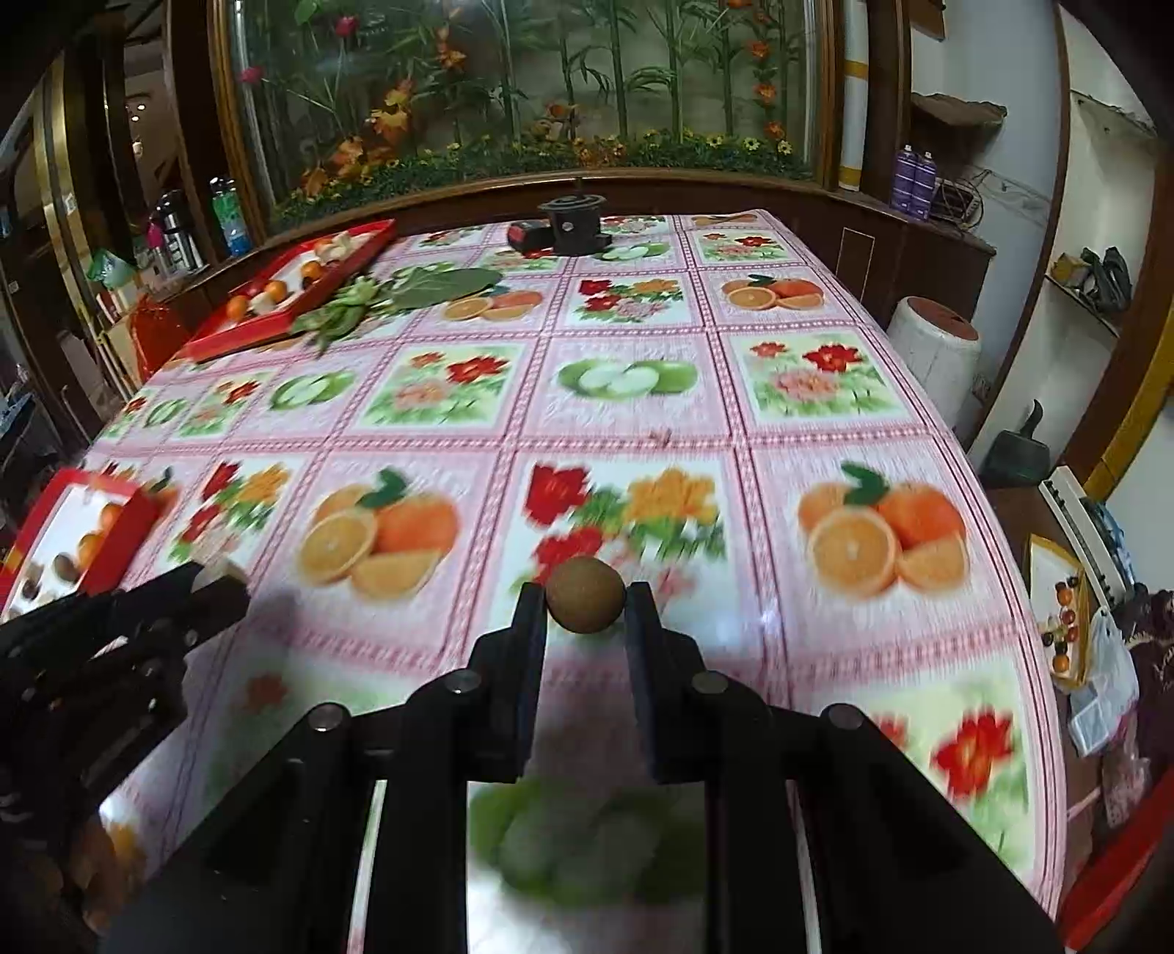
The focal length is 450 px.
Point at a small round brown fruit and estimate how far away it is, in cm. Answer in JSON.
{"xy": [585, 591], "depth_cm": 10.9}
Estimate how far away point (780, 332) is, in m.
0.27
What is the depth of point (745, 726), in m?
0.06
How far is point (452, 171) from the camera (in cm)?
96.9
